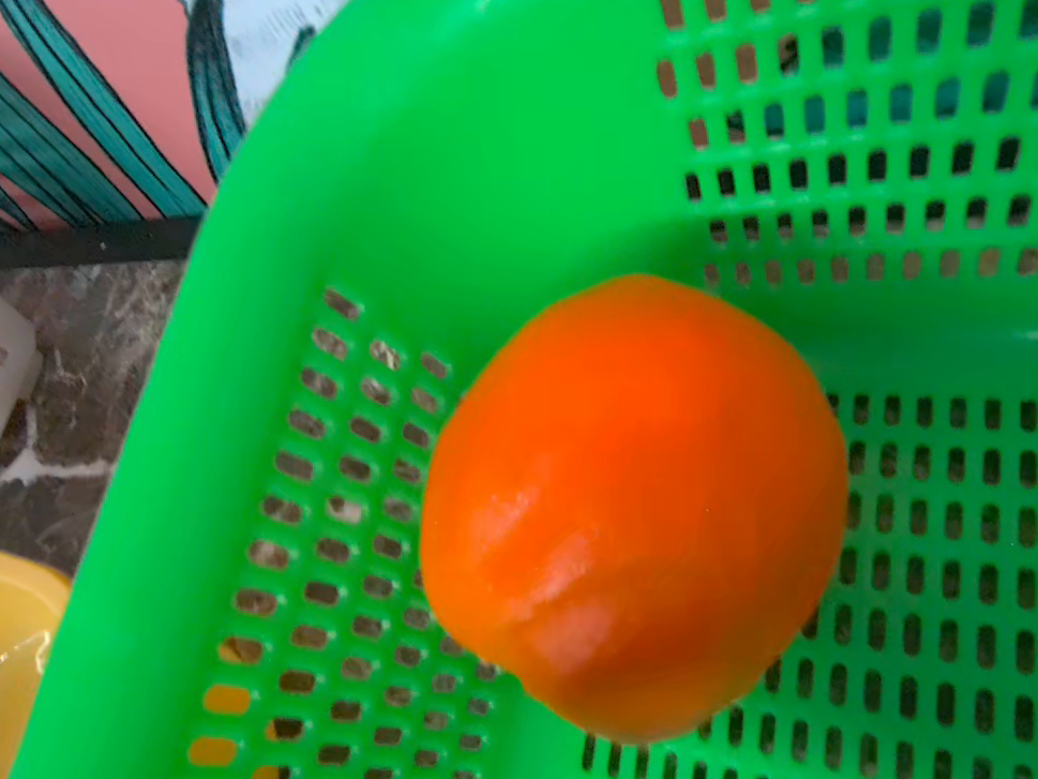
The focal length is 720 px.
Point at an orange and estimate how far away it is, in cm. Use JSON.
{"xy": [636, 477], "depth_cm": 10.5}
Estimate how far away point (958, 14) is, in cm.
11.1
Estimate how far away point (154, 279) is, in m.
0.288
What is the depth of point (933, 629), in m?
0.146
